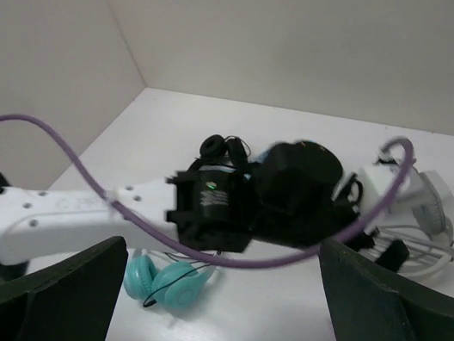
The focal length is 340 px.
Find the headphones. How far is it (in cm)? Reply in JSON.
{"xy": [174, 286], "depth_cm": 57.4}
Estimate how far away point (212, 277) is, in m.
0.649
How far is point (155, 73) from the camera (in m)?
1.049
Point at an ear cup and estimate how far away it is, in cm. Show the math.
Location: (139, 275)
Edges: (134, 298), (145, 255)
Span in the image = sqrt((145 - 134)**2 + (298 - 255)**2) = 44 px
Physical span ~ 7.9 cm
Distance from the camera = focal length * physical span / span in the image = 340 * 7.9 / 44 = 61.0 cm
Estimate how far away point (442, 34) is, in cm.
59.8
